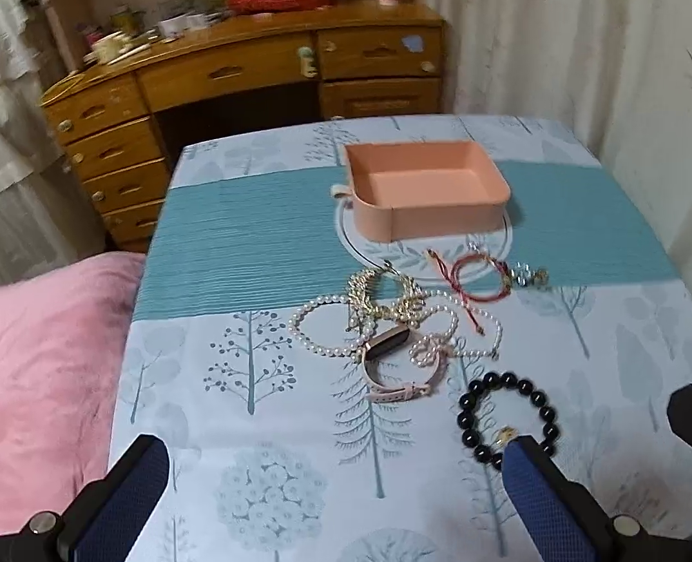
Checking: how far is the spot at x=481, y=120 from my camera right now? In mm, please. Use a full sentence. Relative to the camera, the spot at x=481, y=120 sits at a depth of 606 mm.
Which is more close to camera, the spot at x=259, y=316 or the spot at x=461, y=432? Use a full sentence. When the spot at x=259, y=316 and the spot at x=461, y=432 are compared by distance to the camera, the closer is the spot at x=461, y=432.
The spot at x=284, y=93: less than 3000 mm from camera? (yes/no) Yes.
